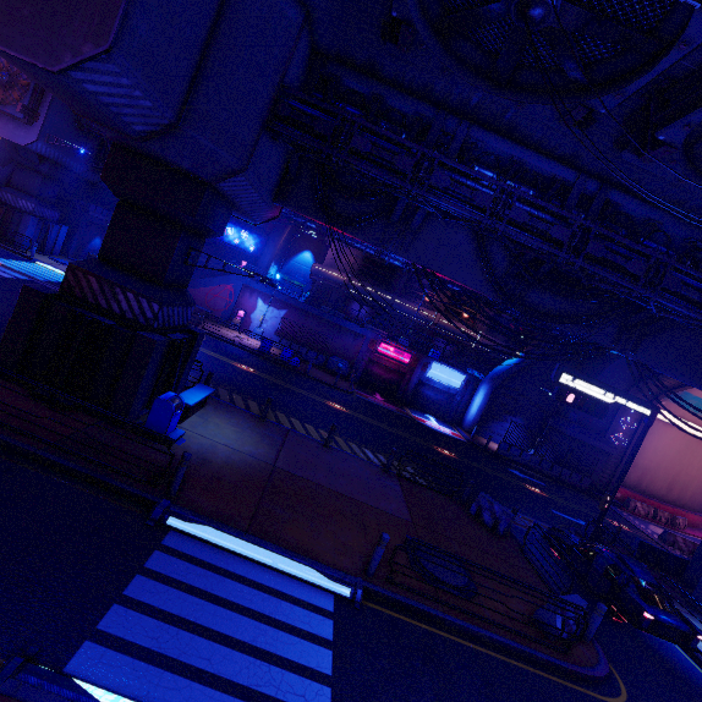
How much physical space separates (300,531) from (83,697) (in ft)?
18.3

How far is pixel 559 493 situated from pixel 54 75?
1269 inches

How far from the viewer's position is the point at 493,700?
25.6ft

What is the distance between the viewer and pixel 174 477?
905 centimetres

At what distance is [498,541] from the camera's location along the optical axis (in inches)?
580

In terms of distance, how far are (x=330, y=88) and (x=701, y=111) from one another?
384 inches

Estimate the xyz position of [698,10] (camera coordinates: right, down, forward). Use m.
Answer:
(4.95, -4.86, 5.59)

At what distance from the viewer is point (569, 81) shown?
8309 millimetres

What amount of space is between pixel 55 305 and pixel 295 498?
8.79 meters

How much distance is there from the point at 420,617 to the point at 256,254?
43.8 m

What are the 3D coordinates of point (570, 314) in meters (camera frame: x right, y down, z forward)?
(8.63, -1.44, 15.62)

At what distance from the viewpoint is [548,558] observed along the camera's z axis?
620 inches

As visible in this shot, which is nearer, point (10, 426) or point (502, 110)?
point (10, 426)

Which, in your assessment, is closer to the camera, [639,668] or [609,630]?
[639,668]

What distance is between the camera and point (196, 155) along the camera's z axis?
10180mm

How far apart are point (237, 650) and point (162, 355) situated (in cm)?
804

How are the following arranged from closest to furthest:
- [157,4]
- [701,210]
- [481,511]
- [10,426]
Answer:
[157,4] → [10,426] → [701,210] → [481,511]

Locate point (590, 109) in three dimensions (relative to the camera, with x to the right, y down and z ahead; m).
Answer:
(5.00, -5.07, 8.21)

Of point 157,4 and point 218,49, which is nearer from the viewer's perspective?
point 157,4

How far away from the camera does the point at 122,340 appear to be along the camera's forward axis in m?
11.0

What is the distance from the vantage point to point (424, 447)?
79.6 ft

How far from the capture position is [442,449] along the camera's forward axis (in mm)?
25498

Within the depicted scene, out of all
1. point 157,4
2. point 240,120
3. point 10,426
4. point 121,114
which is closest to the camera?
point 157,4
